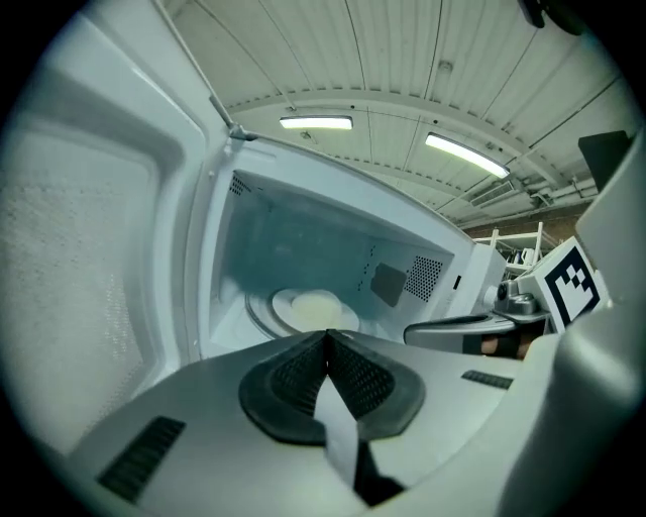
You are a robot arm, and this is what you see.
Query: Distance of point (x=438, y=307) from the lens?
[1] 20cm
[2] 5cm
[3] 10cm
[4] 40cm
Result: [1]
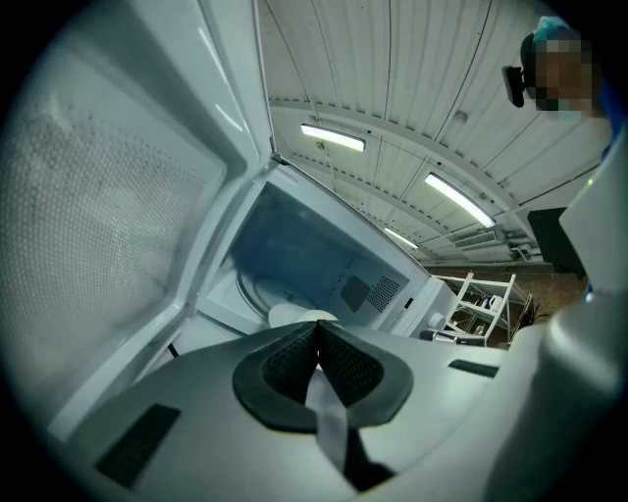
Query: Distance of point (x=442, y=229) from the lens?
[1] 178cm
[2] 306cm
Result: [2]
